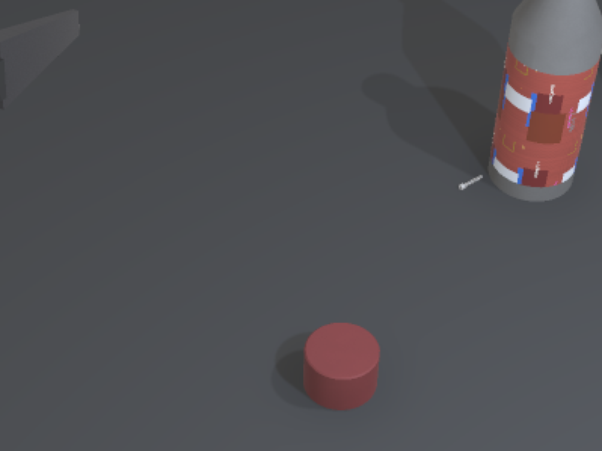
Q: Need depth of the spot at pixel (436, 36) from the camera. Tell me briefly.
A: Close to 121.4 cm.
Q: Need depth of the bottle at pixel (548, 79) from the camera. Tell me briefly.
A: Close to 97.9 cm.
Q: Need depth of the spot at pixel (516, 187) from the camera. Tell me briefly.
A: Close to 105.7 cm.
Q: Need depth of the spot at pixel (74, 121) from the camera. Tell me briefly.
A: Close to 111.6 cm.
Q: Need depth of the spot at pixel (448, 230) from the camera. Tell me briefly.
A: Close to 103.5 cm.
Q: Need depth of the spot at pixel (565, 58) from the camera. Tell me briefly.
A: Close to 96.5 cm.
